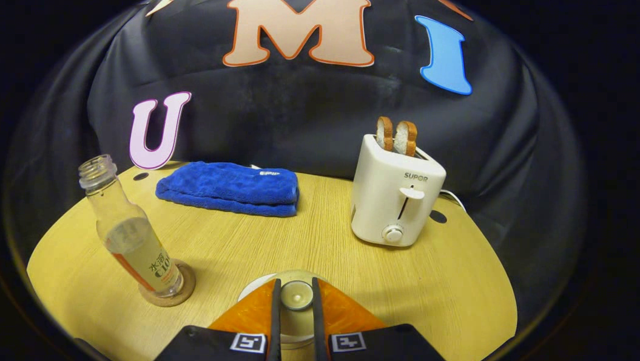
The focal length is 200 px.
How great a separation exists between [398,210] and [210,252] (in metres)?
0.298

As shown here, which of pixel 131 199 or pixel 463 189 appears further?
pixel 463 189

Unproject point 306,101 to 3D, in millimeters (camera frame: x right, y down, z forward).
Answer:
(-29, -237, 473)

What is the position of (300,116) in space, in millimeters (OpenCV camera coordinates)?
(-48, -195, 497)

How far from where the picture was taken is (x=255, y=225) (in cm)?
33.0

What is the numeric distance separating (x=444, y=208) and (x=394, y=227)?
0.949ft

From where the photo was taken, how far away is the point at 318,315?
0.082 metres

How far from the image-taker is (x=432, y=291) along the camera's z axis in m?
0.211

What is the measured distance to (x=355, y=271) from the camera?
0.830ft

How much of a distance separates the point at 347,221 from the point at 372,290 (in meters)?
0.173

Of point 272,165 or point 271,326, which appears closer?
point 271,326

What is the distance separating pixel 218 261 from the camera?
0.769 ft

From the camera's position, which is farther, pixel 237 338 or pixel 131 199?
pixel 131 199

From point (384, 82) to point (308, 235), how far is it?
450 millimetres

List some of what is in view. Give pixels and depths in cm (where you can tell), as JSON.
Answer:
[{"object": "teacup lid", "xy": [296, 294], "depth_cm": 11.4}, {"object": "wooden table", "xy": [454, 291]}, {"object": "round coaster", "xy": [186, 286], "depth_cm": 17.0}]

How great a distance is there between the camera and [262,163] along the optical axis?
575 millimetres

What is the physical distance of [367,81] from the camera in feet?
1.410

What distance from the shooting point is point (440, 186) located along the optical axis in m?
0.256
